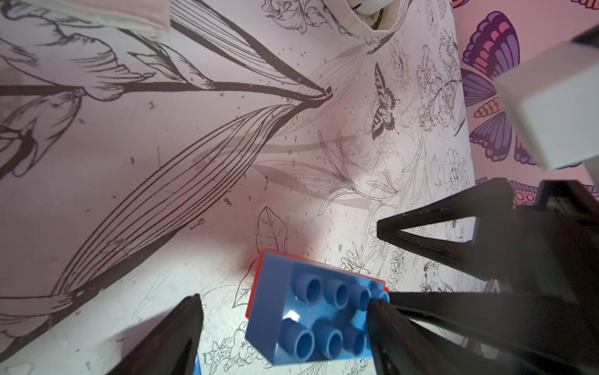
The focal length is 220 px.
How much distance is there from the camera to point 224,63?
149 mm

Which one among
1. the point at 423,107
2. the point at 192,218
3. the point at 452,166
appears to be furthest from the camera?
the point at 452,166

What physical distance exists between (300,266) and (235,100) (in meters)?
0.119

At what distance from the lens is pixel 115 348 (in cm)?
10.6

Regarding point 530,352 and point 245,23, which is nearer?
point 530,352

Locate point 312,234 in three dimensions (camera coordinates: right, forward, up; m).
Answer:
(0.010, 0.198, -0.039)

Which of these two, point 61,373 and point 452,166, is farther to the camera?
point 452,166

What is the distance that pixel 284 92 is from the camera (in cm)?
18.3

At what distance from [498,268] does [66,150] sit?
0.252 metres

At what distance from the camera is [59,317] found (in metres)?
0.094

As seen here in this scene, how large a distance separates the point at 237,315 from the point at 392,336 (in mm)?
107

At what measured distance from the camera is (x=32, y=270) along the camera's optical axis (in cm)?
8.9

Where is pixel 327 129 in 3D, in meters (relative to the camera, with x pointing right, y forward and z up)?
(0.026, 0.217, 0.053)

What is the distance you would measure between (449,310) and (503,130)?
60.1cm

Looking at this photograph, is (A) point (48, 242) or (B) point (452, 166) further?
(B) point (452, 166)

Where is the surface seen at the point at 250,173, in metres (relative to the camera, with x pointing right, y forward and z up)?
(-0.036, 0.160, 0.010)

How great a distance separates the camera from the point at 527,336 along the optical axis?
0.285ft

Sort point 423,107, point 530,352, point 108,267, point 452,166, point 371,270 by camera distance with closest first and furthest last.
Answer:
1. point 530,352
2. point 108,267
3. point 371,270
4. point 423,107
5. point 452,166

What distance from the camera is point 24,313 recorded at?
87mm

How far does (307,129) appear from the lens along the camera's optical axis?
0.651ft

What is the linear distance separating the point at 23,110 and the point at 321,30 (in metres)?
0.219

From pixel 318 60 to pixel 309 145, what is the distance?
3.07 inches

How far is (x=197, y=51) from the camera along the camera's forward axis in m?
0.138
